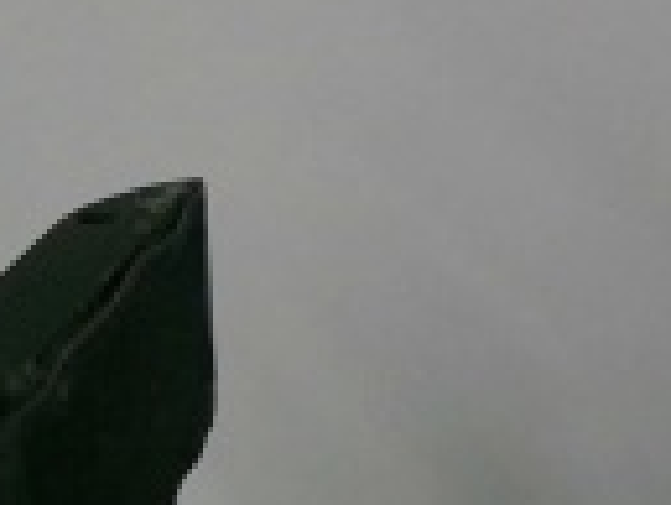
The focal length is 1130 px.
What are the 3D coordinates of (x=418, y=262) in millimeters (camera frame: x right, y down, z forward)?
(15, 2, 197)

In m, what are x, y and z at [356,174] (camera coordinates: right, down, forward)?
(0.004, -0.014, 0.208)

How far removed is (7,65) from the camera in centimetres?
23.9

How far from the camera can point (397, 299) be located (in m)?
0.19

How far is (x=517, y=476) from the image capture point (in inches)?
6.87

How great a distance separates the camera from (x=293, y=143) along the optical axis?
0.21m

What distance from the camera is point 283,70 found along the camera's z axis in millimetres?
224

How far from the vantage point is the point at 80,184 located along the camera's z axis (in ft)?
0.72

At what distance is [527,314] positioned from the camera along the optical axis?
0.19 m

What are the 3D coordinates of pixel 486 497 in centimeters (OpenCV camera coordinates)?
(2.3, 3.7, 17.4)

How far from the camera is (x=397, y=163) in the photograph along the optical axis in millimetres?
208

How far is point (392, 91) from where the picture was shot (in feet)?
0.71

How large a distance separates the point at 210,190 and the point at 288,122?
0.02 meters

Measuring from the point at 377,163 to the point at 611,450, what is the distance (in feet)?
0.22
